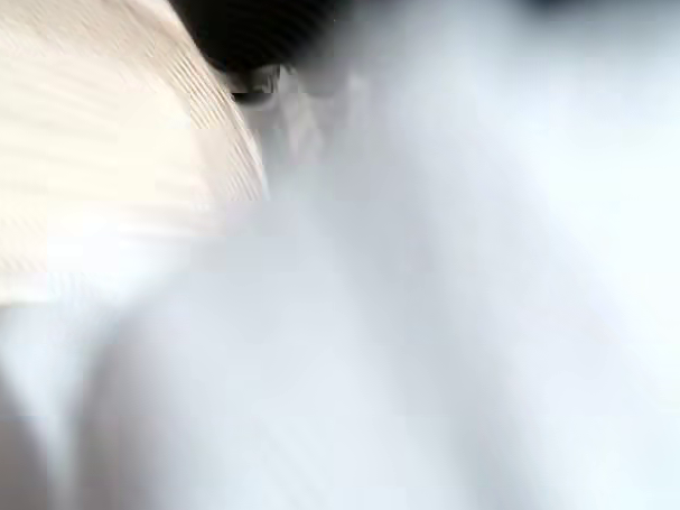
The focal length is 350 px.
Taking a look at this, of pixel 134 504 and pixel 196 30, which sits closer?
pixel 196 30

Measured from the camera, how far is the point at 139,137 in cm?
13.0

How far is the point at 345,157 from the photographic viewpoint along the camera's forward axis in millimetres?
131

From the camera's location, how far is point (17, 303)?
12.0cm

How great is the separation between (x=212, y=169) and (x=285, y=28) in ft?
0.186

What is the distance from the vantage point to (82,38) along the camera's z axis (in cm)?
11.6

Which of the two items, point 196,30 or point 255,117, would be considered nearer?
point 196,30

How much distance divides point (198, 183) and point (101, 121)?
0.037m

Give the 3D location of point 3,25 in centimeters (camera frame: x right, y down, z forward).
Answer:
(-9.9, -6.7, 10.5)

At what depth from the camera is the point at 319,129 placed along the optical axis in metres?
0.126

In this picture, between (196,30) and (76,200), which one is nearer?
(196,30)

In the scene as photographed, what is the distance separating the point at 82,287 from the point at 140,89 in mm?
73

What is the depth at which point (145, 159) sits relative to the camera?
0.431 ft

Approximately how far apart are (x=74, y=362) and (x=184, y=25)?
0.112 metres

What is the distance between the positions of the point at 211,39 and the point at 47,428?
13.0 centimetres

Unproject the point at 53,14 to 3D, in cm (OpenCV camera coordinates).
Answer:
(-8.7, -7.3, 11.0)

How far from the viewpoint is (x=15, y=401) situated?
114mm

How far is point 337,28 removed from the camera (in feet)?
0.411

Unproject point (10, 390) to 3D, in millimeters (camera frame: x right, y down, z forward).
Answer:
(-110, 45, 115)

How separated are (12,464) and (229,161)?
122 millimetres

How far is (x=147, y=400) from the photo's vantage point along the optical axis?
13.2 cm
